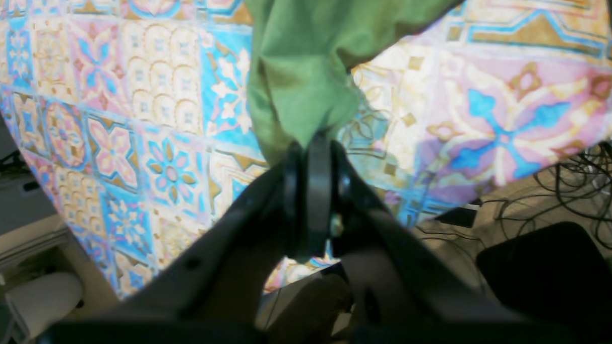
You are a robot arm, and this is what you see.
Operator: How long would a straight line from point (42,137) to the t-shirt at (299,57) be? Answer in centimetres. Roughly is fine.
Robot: ~45 centimetres
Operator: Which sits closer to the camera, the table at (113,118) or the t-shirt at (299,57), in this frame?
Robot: The t-shirt is nearer.
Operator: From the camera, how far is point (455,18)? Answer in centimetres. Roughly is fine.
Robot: I'd say 15 centimetres.
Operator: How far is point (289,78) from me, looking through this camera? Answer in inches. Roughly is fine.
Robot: 6 inches.
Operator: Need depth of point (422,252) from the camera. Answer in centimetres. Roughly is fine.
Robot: It's roughly 7 centimetres from the lens.
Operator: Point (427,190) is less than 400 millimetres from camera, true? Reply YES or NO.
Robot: YES
